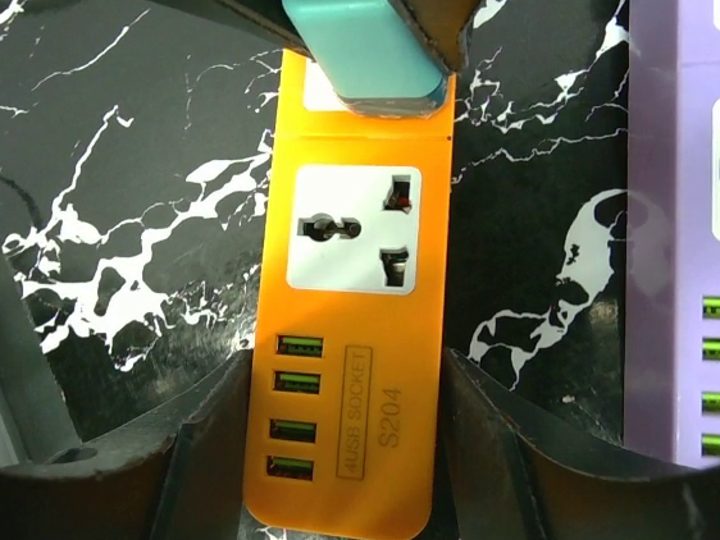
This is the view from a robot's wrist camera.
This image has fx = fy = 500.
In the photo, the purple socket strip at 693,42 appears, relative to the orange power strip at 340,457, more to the right.
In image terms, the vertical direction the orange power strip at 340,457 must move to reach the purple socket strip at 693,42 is up.
